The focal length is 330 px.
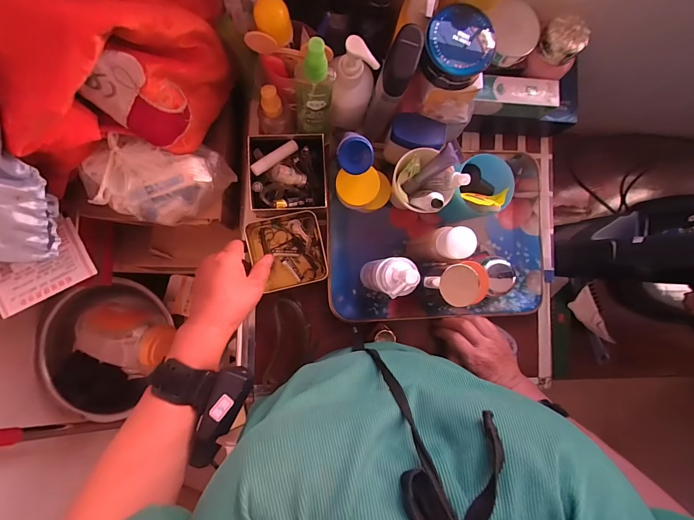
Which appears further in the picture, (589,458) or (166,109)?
(166,109)

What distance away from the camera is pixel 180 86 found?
0.345 meters

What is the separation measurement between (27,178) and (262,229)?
0.247 metres

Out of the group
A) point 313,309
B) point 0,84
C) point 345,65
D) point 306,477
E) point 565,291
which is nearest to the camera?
point 306,477

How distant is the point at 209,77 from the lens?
1.206ft

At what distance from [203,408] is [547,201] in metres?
0.546

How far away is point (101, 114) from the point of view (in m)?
0.332

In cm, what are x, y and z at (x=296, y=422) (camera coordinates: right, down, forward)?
(-3.2, 10.4, 21.0)

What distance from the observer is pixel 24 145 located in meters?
0.292

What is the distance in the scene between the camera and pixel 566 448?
191 millimetres

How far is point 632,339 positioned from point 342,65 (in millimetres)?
1157

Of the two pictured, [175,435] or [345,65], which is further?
[345,65]

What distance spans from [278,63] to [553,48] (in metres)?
0.334

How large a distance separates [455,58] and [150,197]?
14.64 inches

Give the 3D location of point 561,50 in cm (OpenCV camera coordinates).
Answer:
(26.1, -25.6, 39.9)

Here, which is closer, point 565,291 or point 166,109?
point 166,109

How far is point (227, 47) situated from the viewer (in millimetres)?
379

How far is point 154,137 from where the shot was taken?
14.06 inches

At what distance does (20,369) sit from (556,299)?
3.698 ft

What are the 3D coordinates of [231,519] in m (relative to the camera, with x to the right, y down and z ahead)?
(-0.061, 0.137, 0.173)

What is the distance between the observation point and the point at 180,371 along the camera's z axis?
32.3 cm

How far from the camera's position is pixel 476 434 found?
19.9 centimetres

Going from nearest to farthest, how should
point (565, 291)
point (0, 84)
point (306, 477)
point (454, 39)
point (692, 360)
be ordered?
point (306, 477) → point (0, 84) → point (454, 39) → point (565, 291) → point (692, 360)
